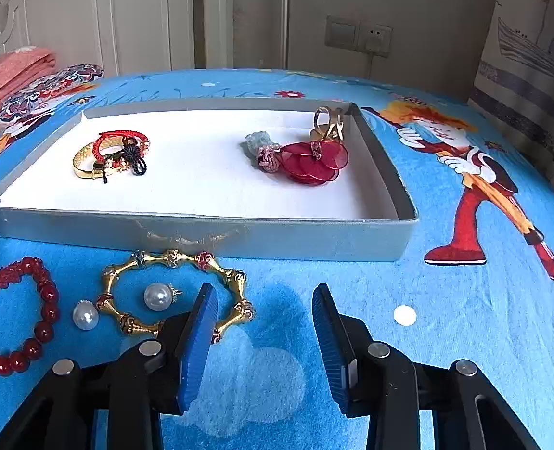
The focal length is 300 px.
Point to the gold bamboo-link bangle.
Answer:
(188, 259)

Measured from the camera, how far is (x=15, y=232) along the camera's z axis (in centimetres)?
15.4

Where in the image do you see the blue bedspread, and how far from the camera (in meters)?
(479, 336), 0.126 meters

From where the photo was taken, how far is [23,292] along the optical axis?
0.130m

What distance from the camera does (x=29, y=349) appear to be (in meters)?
0.099

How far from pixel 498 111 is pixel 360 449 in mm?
571

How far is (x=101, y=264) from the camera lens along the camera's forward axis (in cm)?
15.3

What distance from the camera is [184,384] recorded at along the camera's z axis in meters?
0.068

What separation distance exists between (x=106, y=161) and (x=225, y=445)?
0.711 feet

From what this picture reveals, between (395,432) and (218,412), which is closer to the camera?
(395,432)

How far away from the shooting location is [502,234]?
0.187 metres

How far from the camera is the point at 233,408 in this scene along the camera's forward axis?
4.09 inches

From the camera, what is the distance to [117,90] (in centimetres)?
39.4

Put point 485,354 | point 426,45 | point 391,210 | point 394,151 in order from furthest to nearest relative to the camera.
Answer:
point 426,45 → point 394,151 → point 391,210 → point 485,354

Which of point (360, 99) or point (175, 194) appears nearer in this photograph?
point (175, 194)

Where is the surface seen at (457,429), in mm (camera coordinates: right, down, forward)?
(45, 51, 50)

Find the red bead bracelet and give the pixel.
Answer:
[9, 316]

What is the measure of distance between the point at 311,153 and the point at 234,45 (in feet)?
2.490

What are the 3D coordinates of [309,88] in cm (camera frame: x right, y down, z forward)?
(4.9, -20.2, 40.5)

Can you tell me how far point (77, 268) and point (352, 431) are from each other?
0.559 ft
